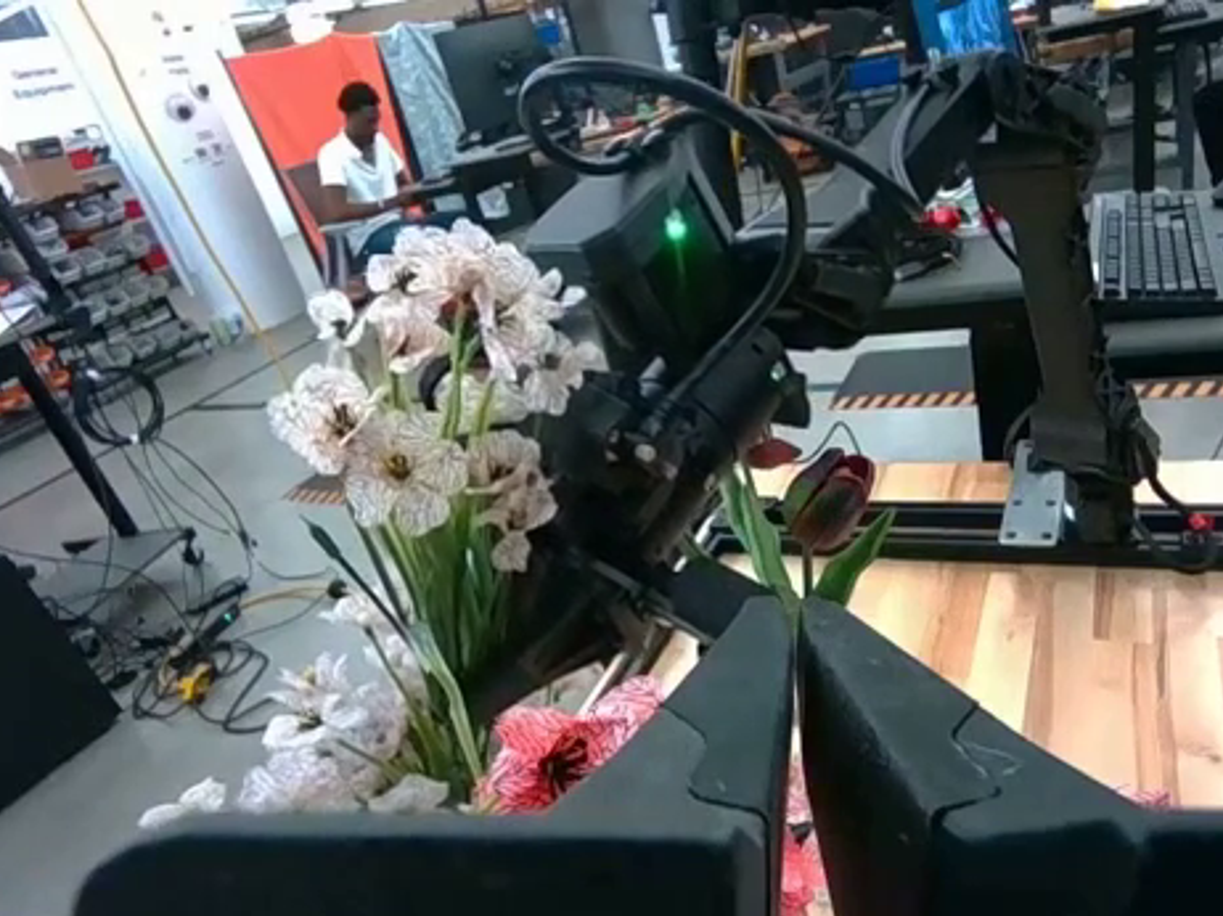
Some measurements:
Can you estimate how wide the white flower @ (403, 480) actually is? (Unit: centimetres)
From the image, the width of the white flower @ (403, 480) is estimated at 3.1 centimetres.
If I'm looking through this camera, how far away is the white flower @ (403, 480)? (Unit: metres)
Along the camera's viewing axis, the white flower @ (403, 480) is 0.250 metres out.
